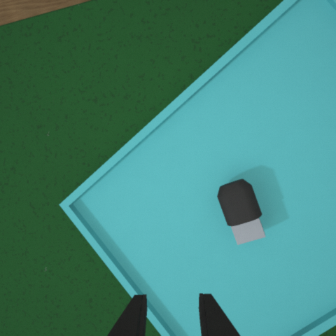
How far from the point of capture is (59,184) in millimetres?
280

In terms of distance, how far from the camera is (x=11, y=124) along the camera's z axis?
0.285m

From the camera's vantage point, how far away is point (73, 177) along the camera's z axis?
0.276 meters

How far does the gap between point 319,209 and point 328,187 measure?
17 mm

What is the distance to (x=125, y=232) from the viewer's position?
0.266 meters

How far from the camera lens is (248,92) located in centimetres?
23.2

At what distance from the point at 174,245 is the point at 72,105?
0.144 meters

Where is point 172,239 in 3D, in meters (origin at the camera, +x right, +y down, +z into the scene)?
(0.004, 0.058, 0.257)

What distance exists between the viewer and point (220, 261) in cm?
24.9

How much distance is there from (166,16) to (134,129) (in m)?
0.090

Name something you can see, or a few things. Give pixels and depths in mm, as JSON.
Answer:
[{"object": "plug", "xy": [241, 211], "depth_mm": 223}, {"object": "tray", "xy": [300, 164], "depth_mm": 228}]

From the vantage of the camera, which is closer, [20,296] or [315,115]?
[315,115]

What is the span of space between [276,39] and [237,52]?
29 mm

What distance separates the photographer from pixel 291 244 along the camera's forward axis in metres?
0.235

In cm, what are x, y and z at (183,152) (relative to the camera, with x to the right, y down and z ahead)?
(1.2, -1.2, 24.8)

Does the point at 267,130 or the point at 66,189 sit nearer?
the point at 267,130

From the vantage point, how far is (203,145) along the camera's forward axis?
0.798 feet

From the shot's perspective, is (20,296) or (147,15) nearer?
(147,15)
